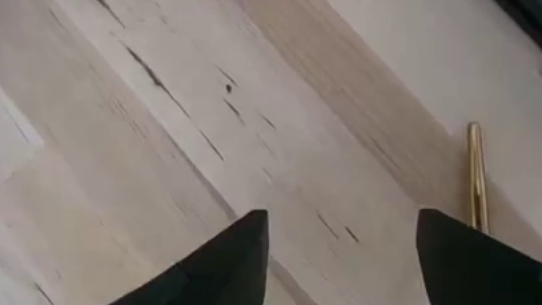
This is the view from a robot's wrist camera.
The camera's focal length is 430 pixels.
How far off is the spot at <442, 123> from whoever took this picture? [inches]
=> 6.8 in, roughly.
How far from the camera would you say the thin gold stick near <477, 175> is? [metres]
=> Its depth is about 0.169 m.
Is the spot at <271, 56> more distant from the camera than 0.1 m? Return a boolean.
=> True
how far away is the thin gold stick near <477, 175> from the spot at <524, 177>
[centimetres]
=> Estimated: 1.9 cm.
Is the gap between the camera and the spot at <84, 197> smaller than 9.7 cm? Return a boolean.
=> False
